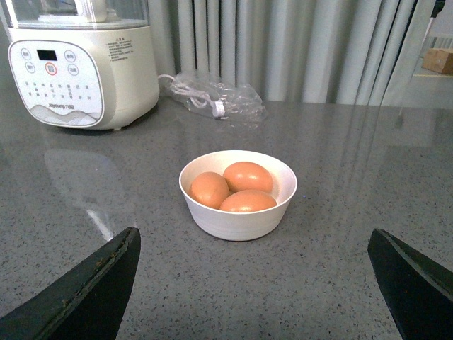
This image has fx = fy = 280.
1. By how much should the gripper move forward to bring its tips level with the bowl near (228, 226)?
around 4.6 in
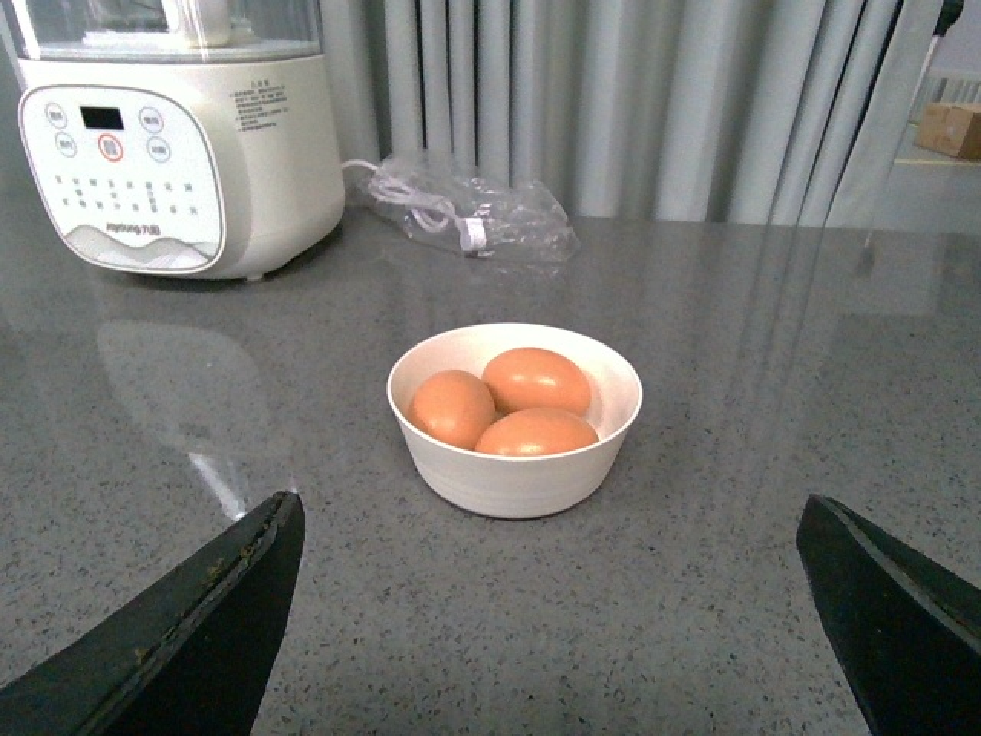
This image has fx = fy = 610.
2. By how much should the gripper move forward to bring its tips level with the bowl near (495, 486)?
around 4.7 in
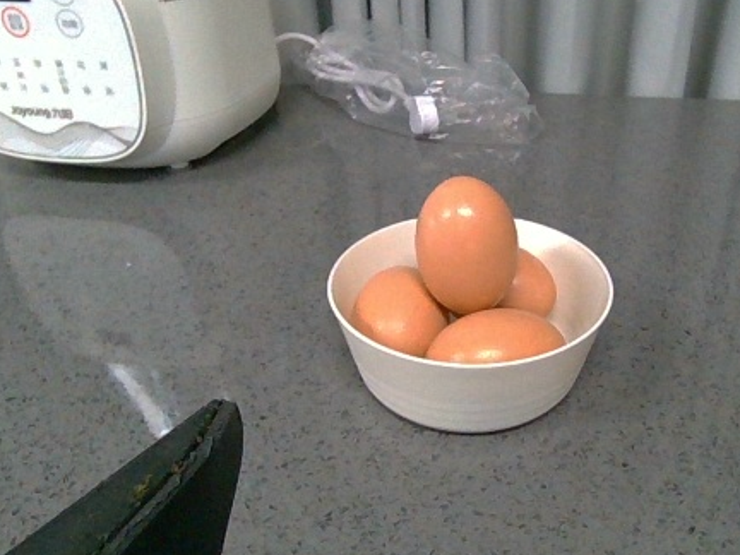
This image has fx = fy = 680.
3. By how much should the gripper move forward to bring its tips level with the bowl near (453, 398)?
around 4.7 in
